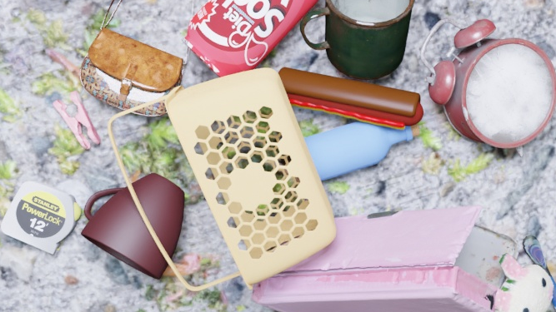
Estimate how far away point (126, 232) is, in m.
0.724
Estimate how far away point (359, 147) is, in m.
0.768
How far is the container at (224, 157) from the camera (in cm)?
70.8
